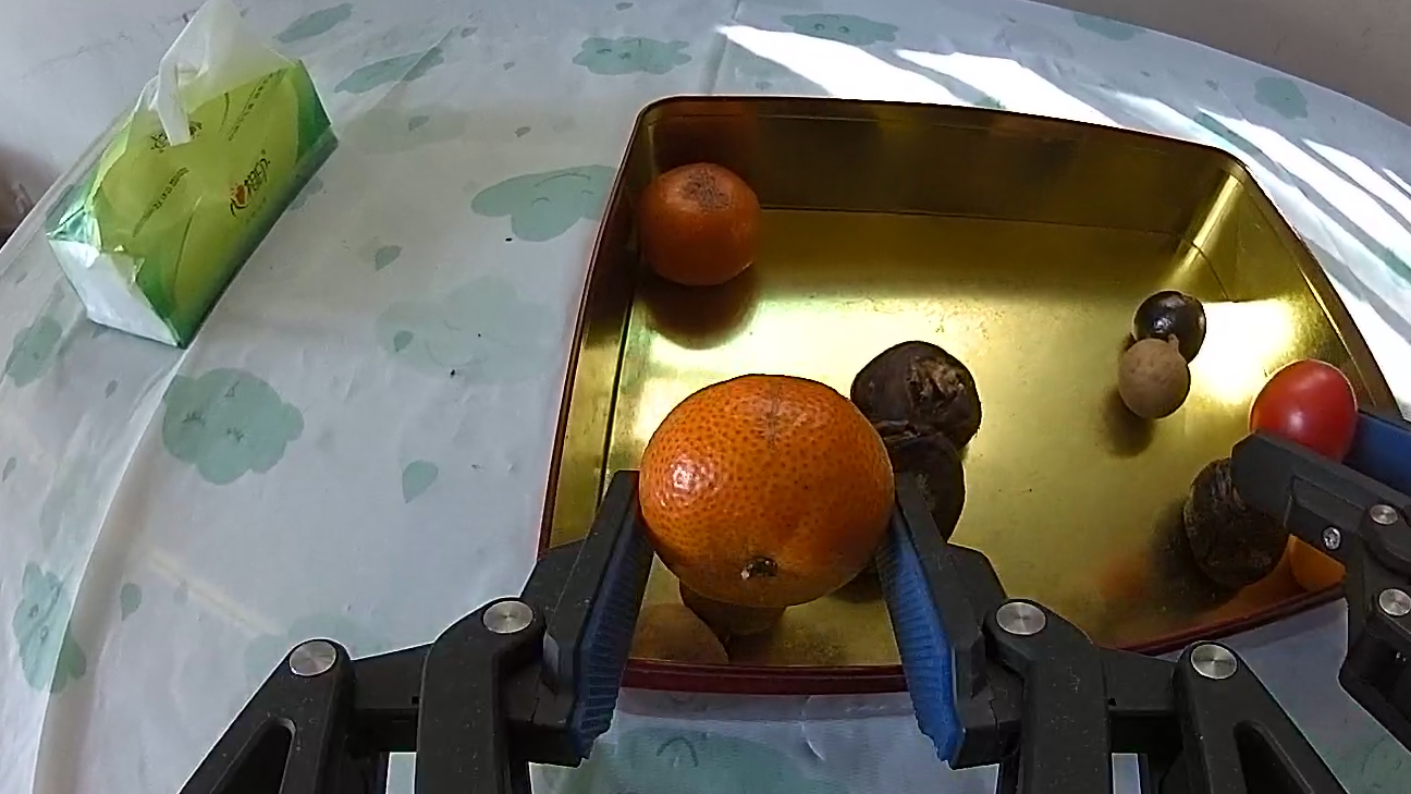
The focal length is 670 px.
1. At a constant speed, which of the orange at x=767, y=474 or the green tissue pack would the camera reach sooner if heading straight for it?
the orange
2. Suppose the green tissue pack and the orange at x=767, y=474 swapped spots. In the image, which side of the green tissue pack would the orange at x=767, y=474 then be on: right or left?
left
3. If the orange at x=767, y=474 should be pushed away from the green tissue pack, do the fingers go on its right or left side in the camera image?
left
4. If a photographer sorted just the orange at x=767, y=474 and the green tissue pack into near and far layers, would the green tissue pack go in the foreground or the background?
the background
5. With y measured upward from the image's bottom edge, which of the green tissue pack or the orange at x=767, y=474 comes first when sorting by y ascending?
the orange
